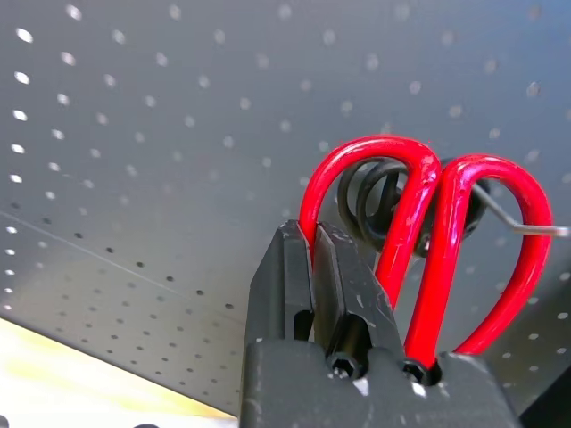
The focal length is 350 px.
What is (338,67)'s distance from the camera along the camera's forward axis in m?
0.168

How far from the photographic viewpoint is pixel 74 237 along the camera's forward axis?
24.7 cm

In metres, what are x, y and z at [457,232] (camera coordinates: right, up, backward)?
(0.051, -0.005, -0.102)

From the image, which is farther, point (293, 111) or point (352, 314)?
point (293, 111)

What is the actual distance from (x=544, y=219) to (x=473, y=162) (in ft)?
0.096

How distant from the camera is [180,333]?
0.929 feet

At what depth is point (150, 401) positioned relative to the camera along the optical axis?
0.316 m

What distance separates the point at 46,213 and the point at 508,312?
10.55 inches

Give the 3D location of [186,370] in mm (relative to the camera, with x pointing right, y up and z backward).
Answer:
(-84, -136, -307)

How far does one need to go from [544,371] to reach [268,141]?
25.5 cm

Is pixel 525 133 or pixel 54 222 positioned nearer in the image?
pixel 525 133

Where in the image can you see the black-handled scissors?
(372,191)

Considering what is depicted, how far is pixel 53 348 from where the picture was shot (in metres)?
0.323

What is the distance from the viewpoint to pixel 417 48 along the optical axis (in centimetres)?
15.9

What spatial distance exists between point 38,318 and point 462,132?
1.139ft

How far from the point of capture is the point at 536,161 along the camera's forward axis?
0.581 feet

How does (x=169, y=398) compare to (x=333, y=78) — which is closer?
(x=333, y=78)

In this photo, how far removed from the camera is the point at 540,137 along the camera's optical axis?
17.1 centimetres
